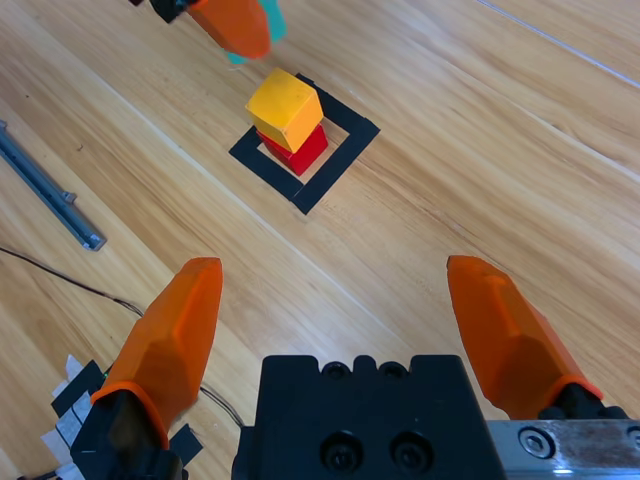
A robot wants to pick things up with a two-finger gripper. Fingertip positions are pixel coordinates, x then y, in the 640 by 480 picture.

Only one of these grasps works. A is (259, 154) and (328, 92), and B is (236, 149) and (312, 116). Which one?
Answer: A

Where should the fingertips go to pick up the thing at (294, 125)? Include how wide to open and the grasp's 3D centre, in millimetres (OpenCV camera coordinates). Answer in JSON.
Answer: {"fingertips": [[258, 162], [314, 75]], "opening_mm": 85, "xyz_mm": [-27, -104, 314]}

